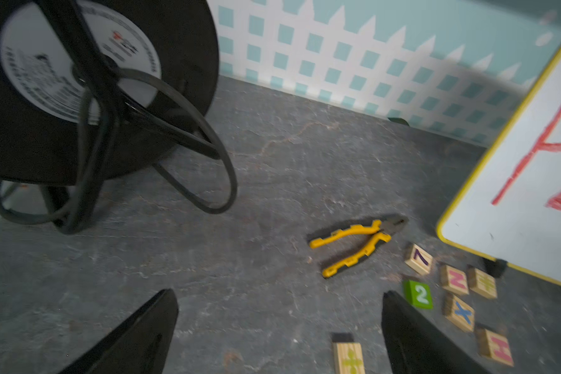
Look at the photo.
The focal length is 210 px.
(1) Sideways, where's the whiteboard at (508, 218) compared to the fingertips? Answer in a sentence.
Solution: The side-to-side move that centers the gripper on the whiteboard at (508, 218) is 33.2 centimeters to the right.
(2) Quick one: fingertip distance to the division-sign block at (454, 282)? Answer in a sentence.
Solution: Measured from the fingertips, the division-sign block at (454, 282) is 34.4 centimeters away.
(3) Give the along-axis distance from the fingertip plane to the whiteboard at (508, 218). Answer in a sentence.
Solution: The whiteboard at (508, 218) lies ahead of the gripper tips, along the gripper axis, by 18.5 centimeters.
